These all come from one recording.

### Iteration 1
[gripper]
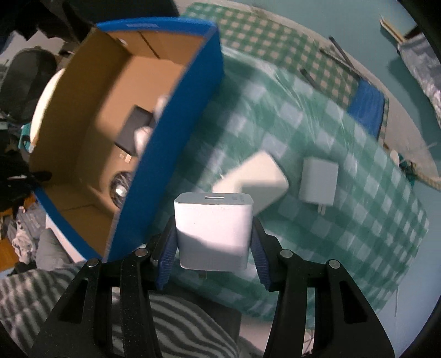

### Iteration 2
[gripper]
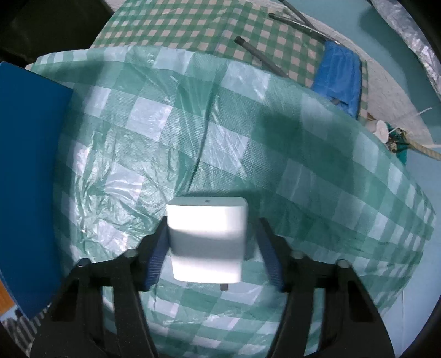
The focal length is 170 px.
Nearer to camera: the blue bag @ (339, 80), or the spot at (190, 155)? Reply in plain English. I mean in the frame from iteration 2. For the blue bag @ (339, 80) versus the spot at (190, 155), closer to the camera is the spot at (190, 155).
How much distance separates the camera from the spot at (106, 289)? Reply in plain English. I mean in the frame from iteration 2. Judging by eye, the spot at (106, 289) is 14.1 cm from the camera.
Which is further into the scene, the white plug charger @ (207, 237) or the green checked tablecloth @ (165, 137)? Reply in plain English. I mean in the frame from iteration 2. Of the pair the white plug charger @ (207, 237) and the green checked tablecloth @ (165, 137), the one farther out is the green checked tablecloth.
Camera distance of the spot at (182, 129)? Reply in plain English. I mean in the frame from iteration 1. From where the picture was taken, the spot at (182, 129) is about 19.0 cm away.
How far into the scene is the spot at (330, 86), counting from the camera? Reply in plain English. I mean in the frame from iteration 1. The depth of the spot at (330, 86) is 49.7 cm.
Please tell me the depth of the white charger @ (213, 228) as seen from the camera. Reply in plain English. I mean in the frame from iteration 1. The depth of the white charger @ (213, 228) is 10.3 cm.
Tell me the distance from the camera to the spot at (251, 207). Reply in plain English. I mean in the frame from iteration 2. The distance between the lens and the spot at (251, 207) is 12.4 cm.
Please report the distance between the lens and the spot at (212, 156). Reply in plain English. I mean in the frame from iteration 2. The estimated depth of the spot at (212, 156) from the camera is 12.2 cm.
